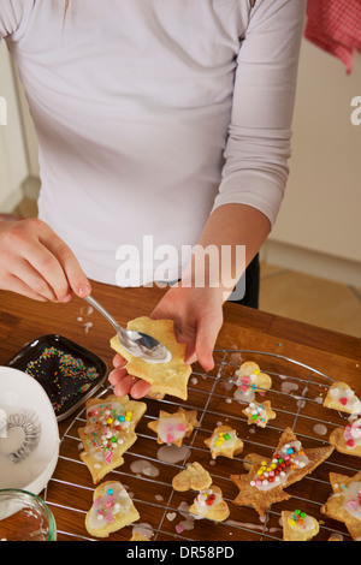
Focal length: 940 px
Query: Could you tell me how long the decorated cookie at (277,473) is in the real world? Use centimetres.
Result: roughly 10.8 cm
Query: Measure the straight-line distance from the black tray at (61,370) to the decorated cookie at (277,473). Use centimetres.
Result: roughly 24.7 cm
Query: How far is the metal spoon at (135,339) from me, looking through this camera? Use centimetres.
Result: roughly 95.5 cm
